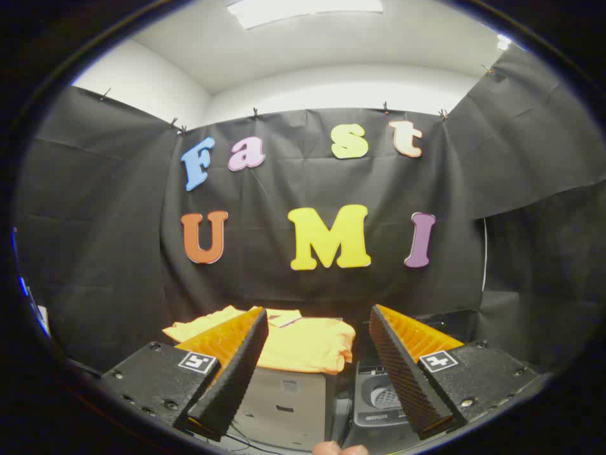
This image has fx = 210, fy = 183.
Find the real distance, not the image one, between pixel (416,239) and pixel (404,192). -> 26cm.
which one is more distant pixel (193,355) or pixel (469,285) -> Pixel (469,285).
What depth would a depth sensor at the camera report for pixel (416,239)? -> 82cm.
